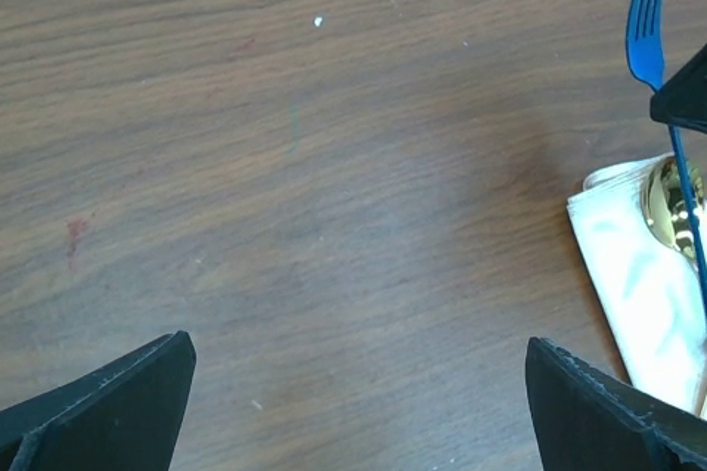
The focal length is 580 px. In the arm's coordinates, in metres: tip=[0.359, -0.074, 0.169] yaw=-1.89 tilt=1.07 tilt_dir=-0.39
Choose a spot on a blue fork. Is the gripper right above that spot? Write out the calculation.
Blue fork: pixel (642, 33)
Going straight down, the gripper lands at: (329, 367)
Offset right in the picture ≈ 0.139 m
Offset up in the picture ≈ 0.152 m
Picture right, in the arm's axes = (cos(yaw), sin(yaw)) = (cos(-1.89), sin(-1.89)) = (-0.314, -0.949)
Picture up, in the arm's axes = (-sin(yaw), cos(yaw)) = (0.949, -0.314)
Move = offset right × picture right + offset up × picture up = 0.139 × (-0.314, -0.949) + 0.152 × (0.949, -0.314) = (0.101, -0.180) m
Goal = tip + move = (0.359, -0.074) + (0.101, -0.180) = (0.460, -0.254) m
Distance to move = √(0.101² + (-0.180)²) = 0.206 m
Lined up (within 0.02 m)? 0.206 ≥ 0.02, so no
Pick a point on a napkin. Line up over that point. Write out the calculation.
Napkin: pixel (642, 279)
Going straight down, the gripper lands at: (329, 367)
Offset right in the picture ≈ 0.172 m
Offset up in the picture ≈ 0.048 m
Picture right, in the arm's axes = (cos(yaw), sin(yaw)) = (cos(-1.89), sin(-1.89)) = (-0.314, -0.949)
Picture up, in the arm's axes = (-sin(yaw), cos(yaw)) = (0.949, -0.314)
Move = offset right × picture right + offset up × picture up = 0.172 × (-0.314, -0.949) + 0.048 × (0.949, -0.314) = (-0.008, -0.178) m
Goal = tip + move = (0.359, -0.074) + (-0.008, -0.178) = (0.351, -0.252) m
Distance to move = √((-0.008)² + (-0.178)²) = 0.178 m
Already lined up (within 0.02 m)? 0.178 ≥ 0.02, so no
